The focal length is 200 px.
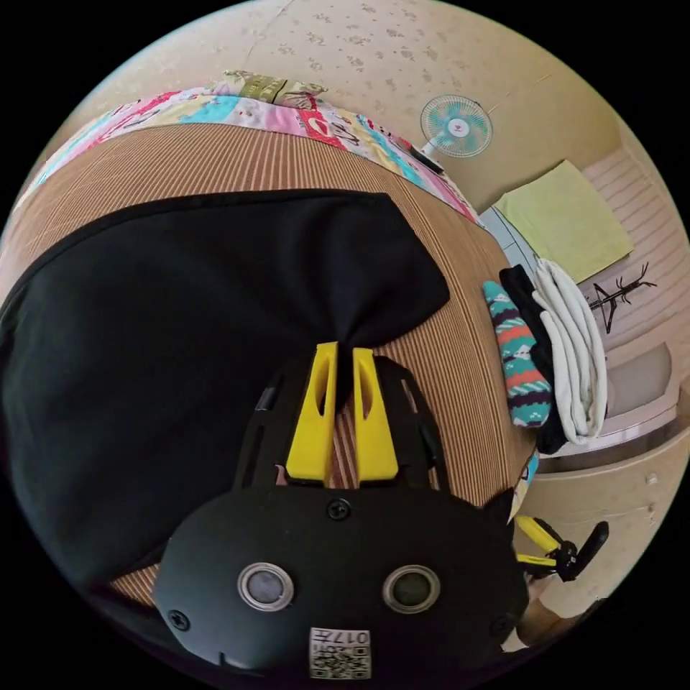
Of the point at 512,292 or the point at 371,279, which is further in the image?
the point at 512,292

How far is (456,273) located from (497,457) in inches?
16.81

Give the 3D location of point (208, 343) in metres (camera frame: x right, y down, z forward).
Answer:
(-0.130, -0.009, 0.164)

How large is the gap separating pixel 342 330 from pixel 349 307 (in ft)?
0.10

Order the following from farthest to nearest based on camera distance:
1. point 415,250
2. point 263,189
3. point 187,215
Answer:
point 415,250 > point 263,189 > point 187,215

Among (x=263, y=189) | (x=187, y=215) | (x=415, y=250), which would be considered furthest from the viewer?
(x=415, y=250)

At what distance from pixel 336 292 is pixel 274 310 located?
7.7 centimetres

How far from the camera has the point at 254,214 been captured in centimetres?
22.6

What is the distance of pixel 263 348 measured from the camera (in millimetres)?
190

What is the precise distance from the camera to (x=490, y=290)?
1.518 feet

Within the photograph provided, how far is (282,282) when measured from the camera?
218 millimetres

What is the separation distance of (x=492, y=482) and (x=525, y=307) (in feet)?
1.43

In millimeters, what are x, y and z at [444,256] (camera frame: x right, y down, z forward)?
(242, -239, 438)

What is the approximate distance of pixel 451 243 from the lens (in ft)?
1.63

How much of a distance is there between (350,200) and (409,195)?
313 mm

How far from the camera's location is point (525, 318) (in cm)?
39.3

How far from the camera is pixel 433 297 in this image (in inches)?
13.31

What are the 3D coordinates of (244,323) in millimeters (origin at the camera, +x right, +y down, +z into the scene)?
(-102, -29, 186)

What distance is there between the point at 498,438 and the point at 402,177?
848mm

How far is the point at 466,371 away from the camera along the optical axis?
13.00 inches

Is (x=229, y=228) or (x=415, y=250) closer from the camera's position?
(x=229, y=228)

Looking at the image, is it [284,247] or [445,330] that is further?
[445,330]

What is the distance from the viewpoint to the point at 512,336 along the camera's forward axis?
394 mm
